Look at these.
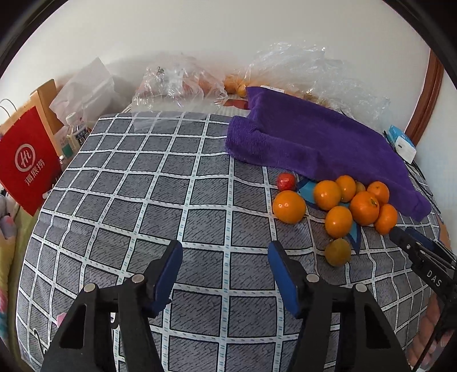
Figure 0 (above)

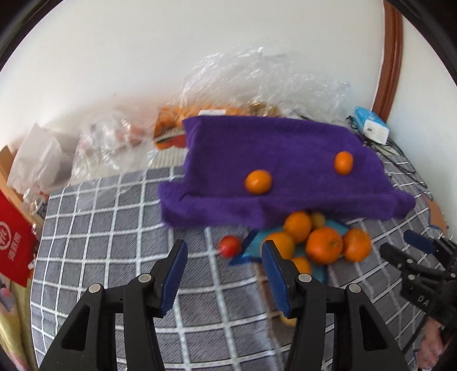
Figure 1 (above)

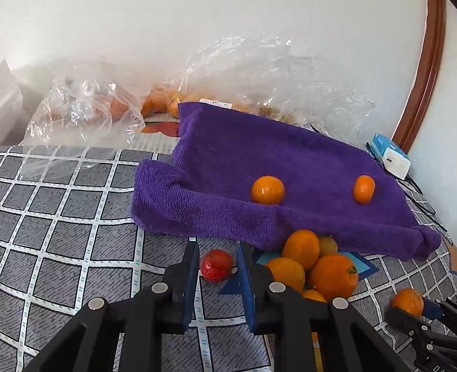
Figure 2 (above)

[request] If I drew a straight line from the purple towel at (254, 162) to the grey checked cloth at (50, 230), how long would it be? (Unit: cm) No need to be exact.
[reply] 24
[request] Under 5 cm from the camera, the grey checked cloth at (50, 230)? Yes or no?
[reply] No
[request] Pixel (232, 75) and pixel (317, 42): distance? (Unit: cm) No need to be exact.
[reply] 23
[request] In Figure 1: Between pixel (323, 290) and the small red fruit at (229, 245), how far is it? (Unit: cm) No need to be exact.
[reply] 11
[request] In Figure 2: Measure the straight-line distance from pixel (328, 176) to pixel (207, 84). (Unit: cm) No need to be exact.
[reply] 26
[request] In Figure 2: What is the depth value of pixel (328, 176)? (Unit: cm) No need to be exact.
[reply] 29
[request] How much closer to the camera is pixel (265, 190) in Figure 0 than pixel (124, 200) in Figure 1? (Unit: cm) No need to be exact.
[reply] 3
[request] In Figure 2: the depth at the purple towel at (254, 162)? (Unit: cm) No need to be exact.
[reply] 27
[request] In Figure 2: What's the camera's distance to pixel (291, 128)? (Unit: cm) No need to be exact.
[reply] 33
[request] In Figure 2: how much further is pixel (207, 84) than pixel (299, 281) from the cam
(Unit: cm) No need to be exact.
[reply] 22
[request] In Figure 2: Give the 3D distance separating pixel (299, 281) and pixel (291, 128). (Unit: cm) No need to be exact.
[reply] 26
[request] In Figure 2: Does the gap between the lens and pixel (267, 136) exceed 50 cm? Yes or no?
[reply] No
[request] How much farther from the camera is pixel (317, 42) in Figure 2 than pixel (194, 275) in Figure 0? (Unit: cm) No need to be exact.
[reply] 24
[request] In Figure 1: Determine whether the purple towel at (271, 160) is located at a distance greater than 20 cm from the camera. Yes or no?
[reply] Yes
